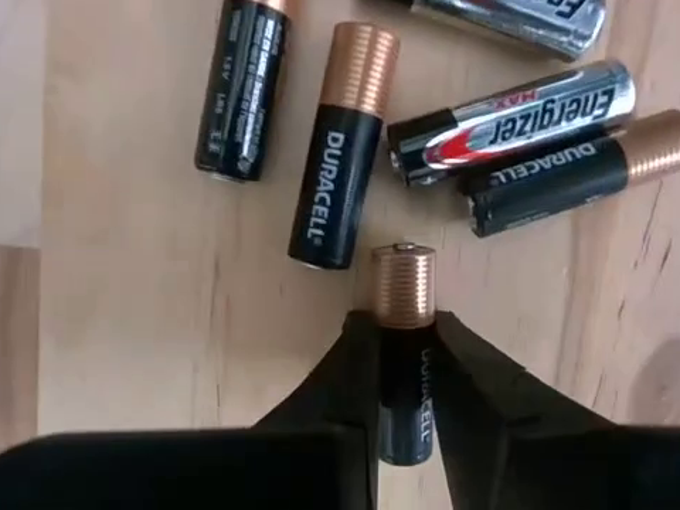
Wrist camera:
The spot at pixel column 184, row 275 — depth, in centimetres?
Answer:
9.4
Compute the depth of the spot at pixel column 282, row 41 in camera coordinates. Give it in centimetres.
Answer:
8.5
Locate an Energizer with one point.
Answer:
column 514, row 122
